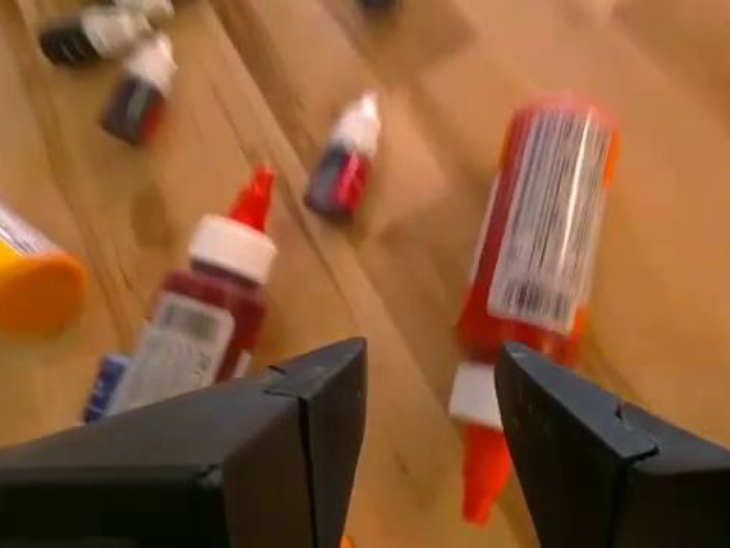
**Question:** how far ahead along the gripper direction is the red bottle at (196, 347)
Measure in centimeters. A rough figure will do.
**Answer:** approximately 3 centimetres

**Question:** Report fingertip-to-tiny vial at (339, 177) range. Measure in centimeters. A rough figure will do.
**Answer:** approximately 9 centimetres

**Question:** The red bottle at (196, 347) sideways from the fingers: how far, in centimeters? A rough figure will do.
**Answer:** 7 centimetres left

